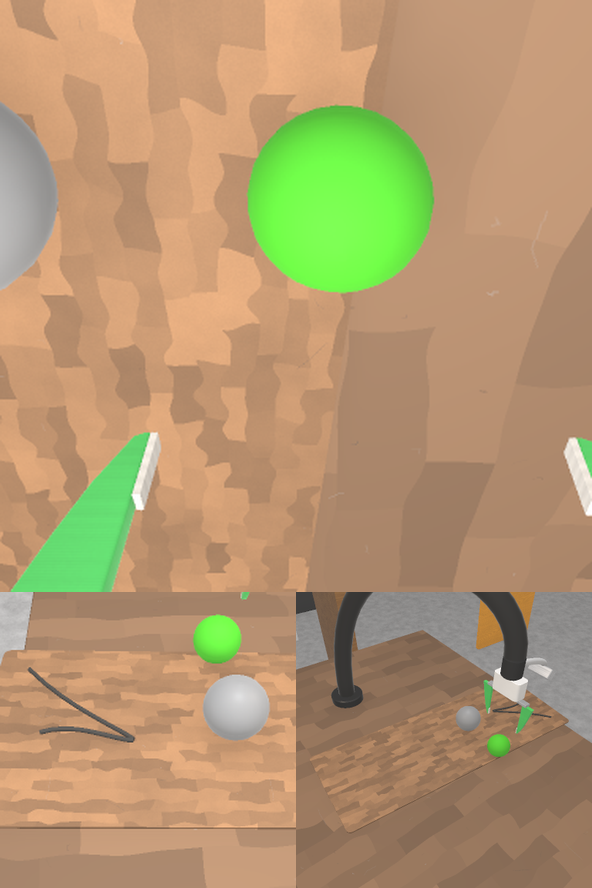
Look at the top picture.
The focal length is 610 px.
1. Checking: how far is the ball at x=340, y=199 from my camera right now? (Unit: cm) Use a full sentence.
Measured from the camera, the ball at x=340, y=199 is 16.0cm away.
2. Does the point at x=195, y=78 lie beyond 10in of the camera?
No.
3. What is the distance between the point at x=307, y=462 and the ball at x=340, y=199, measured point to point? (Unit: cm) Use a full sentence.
The real-world distance between the point at x=307, y=462 and the ball at x=340, y=199 is approximately 20.4cm.
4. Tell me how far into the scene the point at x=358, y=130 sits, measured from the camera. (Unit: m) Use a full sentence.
The point at x=358, y=130 appears at a camera distance of 0.164m.
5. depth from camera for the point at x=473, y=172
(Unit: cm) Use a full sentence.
From the viewpoint of this photo, the point at x=473, y=172 is 21.4cm away.
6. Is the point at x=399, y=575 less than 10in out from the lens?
No.
